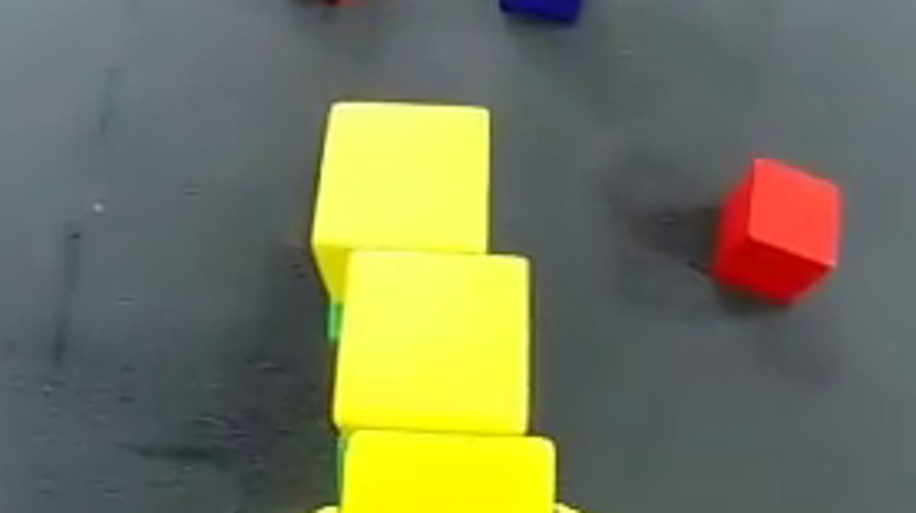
Q1. The bright yellow cube near (434, 322) is not as close as the red cube near (782, 230) to which side edge of the photo, left or right?
A1. right

Q2. If the red cube near (782, 230) had to be moved to sit on the centre marker, should it go right or left?
A2. left

Q3. In pixel coordinates where y counts downward from the top row, which of the red cube near (782, 230) or the bright yellow cube near (434, 322) has the smaller y value?
A3. the red cube

Q4. Would the lens need a shorter focus distance for the red cube near (782, 230) than for the bright yellow cube near (434, 322)?
A4. no

